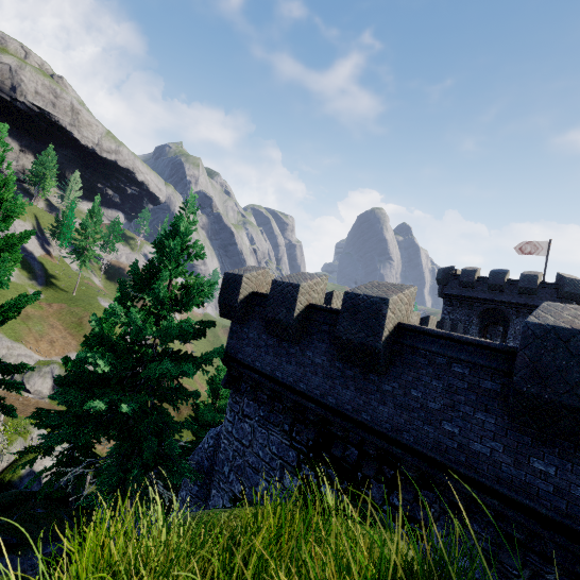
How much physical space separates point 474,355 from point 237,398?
28.8 ft

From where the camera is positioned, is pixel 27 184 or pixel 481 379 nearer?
pixel 481 379

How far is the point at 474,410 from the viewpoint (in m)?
6.97

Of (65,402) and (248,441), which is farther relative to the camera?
(248,441)

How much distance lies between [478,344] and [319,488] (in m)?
6.02

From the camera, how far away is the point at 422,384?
25.5ft

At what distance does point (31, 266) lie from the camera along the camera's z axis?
5237 cm

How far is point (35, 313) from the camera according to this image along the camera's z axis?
45256 millimetres

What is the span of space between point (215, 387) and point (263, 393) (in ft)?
48.5

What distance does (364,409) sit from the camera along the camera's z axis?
8.66 meters

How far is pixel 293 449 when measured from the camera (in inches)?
422

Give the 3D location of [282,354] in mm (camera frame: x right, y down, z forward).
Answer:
(-277, 2056, 11062)

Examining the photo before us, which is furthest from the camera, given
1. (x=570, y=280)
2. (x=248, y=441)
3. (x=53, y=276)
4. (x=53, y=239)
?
(x=53, y=239)

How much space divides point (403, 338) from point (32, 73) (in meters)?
85.2

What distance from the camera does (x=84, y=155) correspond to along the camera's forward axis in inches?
2877

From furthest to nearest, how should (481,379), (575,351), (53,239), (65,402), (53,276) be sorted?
(53,239)
(53,276)
(65,402)
(481,379)
(575,351)

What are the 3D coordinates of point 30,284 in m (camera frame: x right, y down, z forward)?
(-39.19, -0.90, 49.74)

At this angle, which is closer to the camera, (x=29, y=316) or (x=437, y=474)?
(x=437, y=474)

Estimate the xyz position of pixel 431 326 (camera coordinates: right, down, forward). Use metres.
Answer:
(11.74, 3.00, 28.94)

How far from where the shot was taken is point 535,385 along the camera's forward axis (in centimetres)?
591

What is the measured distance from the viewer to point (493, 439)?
6.68 metres

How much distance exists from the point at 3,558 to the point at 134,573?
12.3 m

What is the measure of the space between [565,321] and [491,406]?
80.5 inches
